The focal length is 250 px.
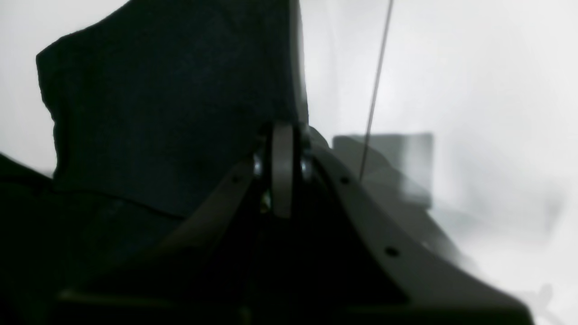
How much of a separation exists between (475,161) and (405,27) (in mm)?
69

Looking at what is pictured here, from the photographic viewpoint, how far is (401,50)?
11.5 centimetres

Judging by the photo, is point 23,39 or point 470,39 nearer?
point 470,39

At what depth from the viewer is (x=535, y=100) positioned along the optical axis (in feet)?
0.336

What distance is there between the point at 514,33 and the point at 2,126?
14.51 inches

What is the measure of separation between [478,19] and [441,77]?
0.026 m

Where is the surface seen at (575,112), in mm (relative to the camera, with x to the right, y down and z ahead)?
(116, -21, 98)

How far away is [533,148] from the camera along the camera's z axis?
10.5 centimetres

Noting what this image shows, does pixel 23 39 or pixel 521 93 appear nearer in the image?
pixel 521 93

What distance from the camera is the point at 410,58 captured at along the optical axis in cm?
11.4

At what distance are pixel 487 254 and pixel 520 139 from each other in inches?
2.19

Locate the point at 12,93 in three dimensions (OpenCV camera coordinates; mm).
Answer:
(-234, -59, 205)

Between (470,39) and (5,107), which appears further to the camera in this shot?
(5,107)

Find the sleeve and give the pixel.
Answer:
(172,103)

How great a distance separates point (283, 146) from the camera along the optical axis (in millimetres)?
97

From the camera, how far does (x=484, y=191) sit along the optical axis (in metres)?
0.114

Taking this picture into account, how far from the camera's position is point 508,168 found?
109mm

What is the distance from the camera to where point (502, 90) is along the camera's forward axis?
10.5 cm
